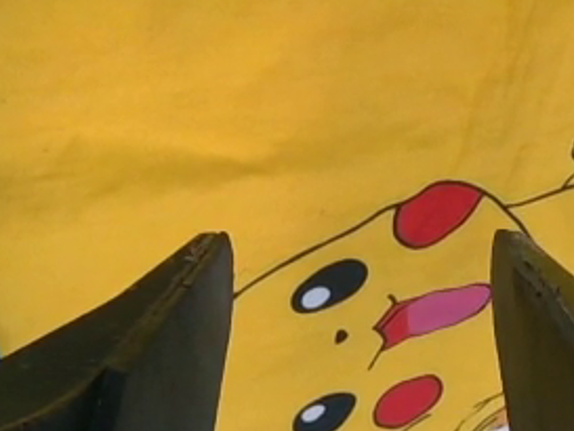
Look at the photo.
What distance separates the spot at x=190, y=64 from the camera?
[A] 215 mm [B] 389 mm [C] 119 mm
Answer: [A] 215 mm
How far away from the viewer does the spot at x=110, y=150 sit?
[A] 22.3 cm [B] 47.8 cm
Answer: [A] 22.3 cm
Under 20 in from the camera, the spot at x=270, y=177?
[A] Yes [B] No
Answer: [A] Yes
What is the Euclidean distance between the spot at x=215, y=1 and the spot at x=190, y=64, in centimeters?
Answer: 1.9 cm
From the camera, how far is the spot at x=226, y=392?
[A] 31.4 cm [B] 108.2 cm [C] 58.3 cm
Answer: [A] 31.4 cm
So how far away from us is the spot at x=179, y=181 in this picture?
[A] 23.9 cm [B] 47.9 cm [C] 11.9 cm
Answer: [A] 23.9 cm
